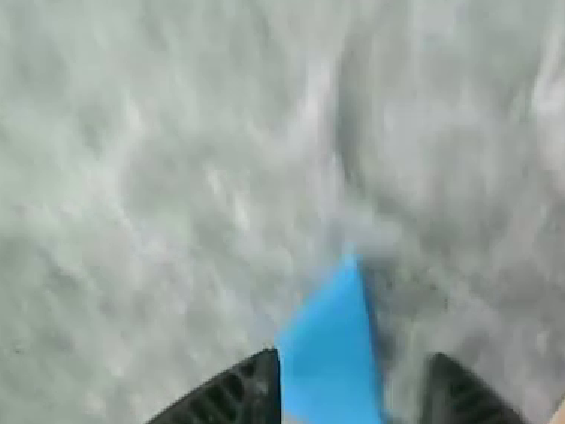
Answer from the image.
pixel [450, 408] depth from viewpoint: 10.7 centimeters
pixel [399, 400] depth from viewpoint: 14.0 centimeters
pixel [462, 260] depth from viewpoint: 13.2 centimeters
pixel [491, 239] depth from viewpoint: 13.1 centimeters
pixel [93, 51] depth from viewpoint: 13.2 centimeters
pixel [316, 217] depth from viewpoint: 13.3 centimeters
